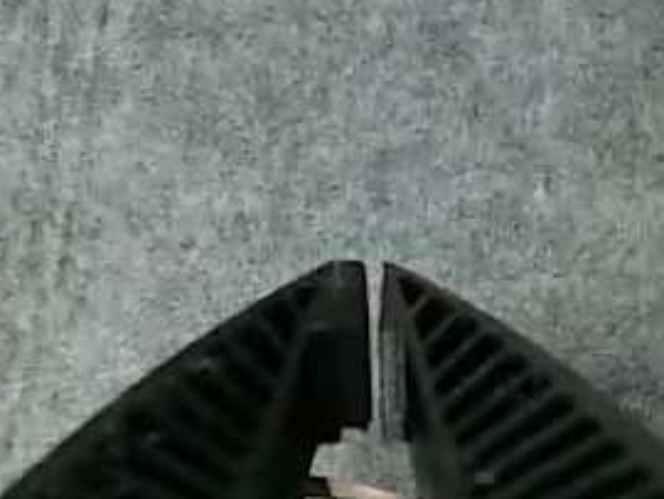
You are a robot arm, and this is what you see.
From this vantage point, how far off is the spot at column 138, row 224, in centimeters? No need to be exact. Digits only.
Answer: 24
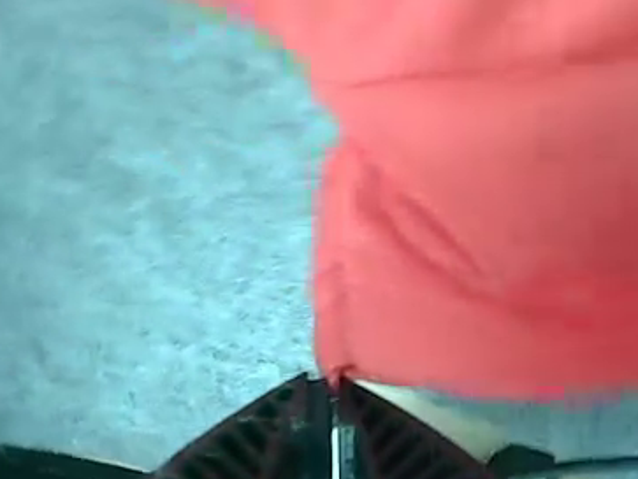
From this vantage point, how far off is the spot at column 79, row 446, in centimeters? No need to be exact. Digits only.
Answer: 23
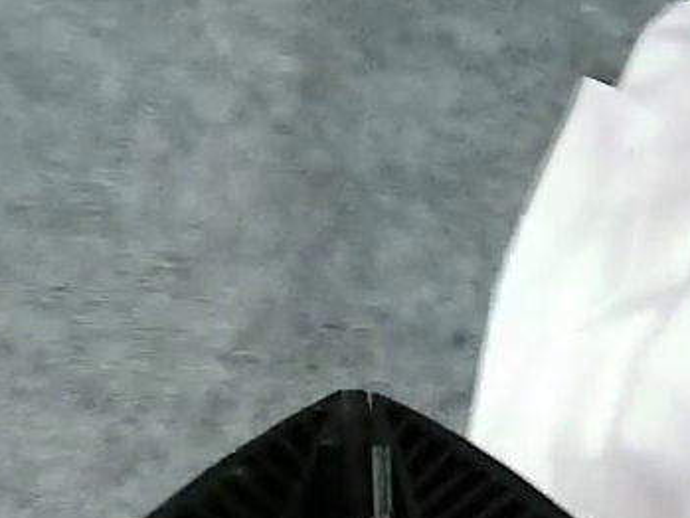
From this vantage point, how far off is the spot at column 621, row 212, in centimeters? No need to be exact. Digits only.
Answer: 19
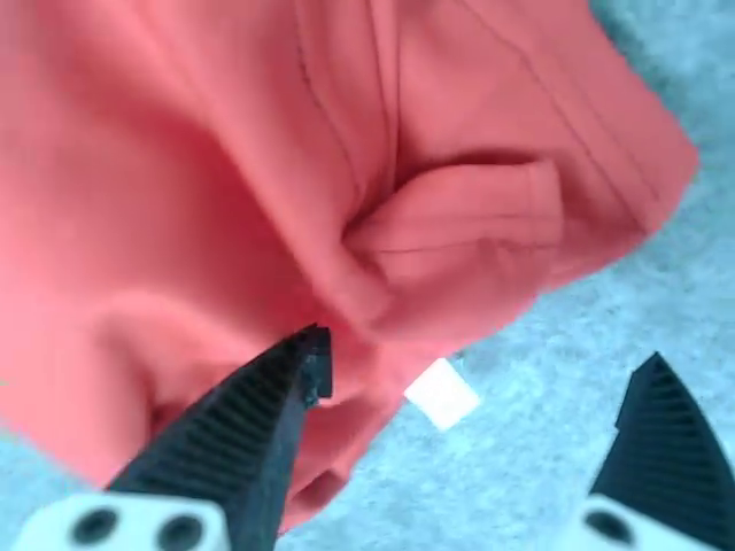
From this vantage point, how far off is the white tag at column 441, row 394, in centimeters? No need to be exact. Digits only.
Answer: 18
